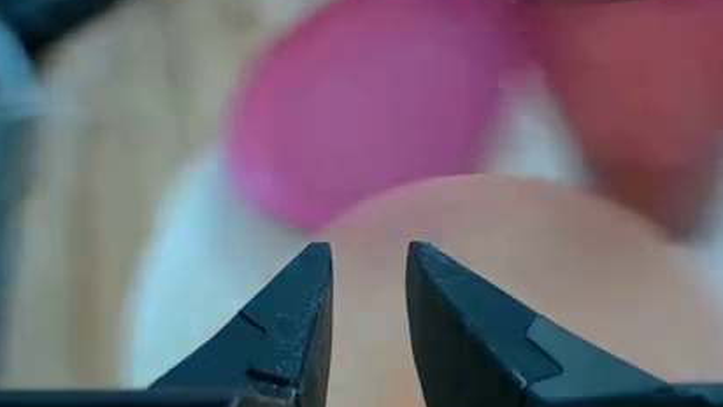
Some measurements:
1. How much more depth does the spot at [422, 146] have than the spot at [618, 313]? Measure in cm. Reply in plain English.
10.6 cm.
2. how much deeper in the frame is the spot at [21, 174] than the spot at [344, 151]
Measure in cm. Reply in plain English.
15.9 cm more distance.
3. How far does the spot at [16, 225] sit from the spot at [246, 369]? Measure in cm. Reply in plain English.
Around 49.6 cm.
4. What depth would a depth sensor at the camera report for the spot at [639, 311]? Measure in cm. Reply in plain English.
Looks like 21.4 cm.
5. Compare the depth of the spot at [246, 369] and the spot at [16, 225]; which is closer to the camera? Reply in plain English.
The spot at [246, 369] is nearer the lens.
